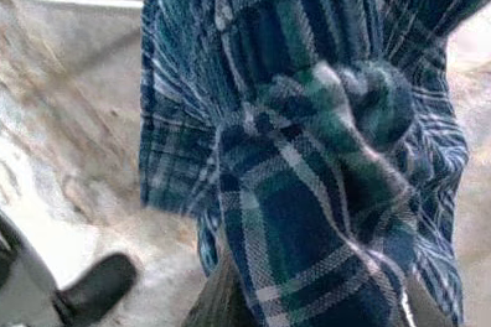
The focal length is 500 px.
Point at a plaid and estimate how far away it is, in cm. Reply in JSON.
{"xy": [301, 130], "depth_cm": 6.6}
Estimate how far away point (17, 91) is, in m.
0.894
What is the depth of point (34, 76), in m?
0.905
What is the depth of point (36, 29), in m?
0.945
